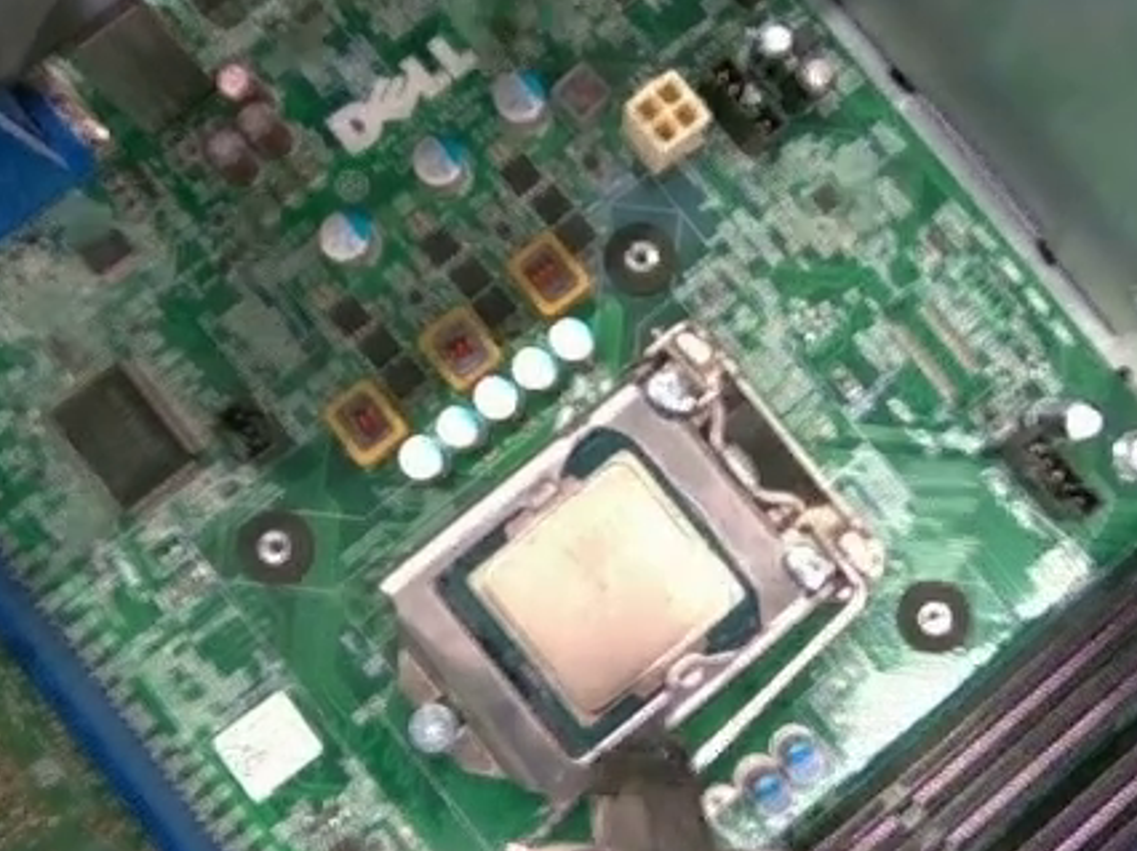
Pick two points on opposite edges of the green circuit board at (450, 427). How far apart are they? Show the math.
Real size ≈ 15.9 cm
Edges: (121, 706), (865, 79)
Apparent size = sqrt((865 - 121)^2 + (706 - 79)^2) = 973 px
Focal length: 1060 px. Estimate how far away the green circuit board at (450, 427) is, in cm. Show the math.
Distance from the camera = focal length * real size / apparent size = 1060 * 15.9 / 973 = 17.3 cm
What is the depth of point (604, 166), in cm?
17.6
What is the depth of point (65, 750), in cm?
14.9
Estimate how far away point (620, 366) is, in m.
0.172
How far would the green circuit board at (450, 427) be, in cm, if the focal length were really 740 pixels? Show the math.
Distance from the camera = focal length * real size / apparent size = 740 * 15.9 / 973 = 12.1 cm
